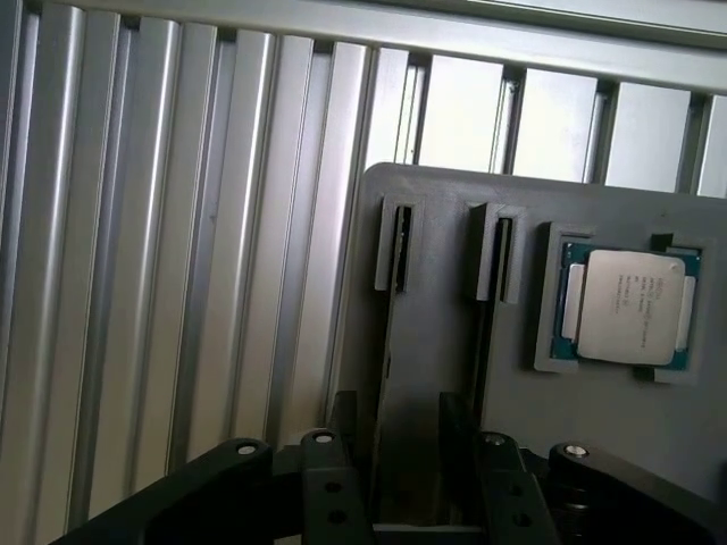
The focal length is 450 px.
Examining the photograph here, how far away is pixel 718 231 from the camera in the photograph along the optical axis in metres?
0.180

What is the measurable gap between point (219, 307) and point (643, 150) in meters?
0.191

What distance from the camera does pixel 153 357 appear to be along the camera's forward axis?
19.0 cm

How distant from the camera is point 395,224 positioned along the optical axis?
16.4 cm

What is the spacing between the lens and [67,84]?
18.6 cm

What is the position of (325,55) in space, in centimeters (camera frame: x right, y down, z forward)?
(-1.6, -9.5, 18.9)

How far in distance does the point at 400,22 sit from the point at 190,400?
0.604 feet

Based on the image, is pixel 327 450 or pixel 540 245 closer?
pixel 327 450

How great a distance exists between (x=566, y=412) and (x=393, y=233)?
10.3cm

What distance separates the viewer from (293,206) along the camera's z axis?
18.9 centimetres

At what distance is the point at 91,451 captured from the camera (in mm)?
192

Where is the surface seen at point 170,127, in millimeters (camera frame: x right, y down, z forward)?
(-81, -64, 188)

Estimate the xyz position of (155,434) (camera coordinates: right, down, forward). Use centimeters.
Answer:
(-8.9, 6.7, 19.0)

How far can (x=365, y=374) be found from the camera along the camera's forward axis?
0.605ft

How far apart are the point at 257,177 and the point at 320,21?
71 mm

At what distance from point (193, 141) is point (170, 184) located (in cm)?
2.1

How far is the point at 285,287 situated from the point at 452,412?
0.296ft

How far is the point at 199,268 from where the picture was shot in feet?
0.624

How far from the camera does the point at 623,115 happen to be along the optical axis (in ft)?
0.612

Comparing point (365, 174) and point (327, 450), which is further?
point (365, 174)

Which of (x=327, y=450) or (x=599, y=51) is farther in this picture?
(x=599, y=51)
